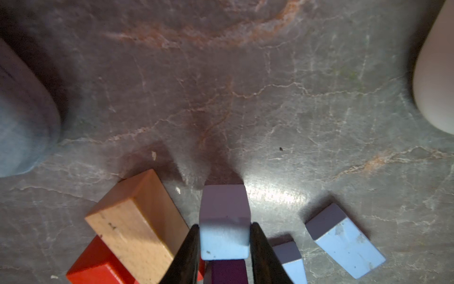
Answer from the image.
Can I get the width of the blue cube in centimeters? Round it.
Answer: Roughly 3 centimeters.
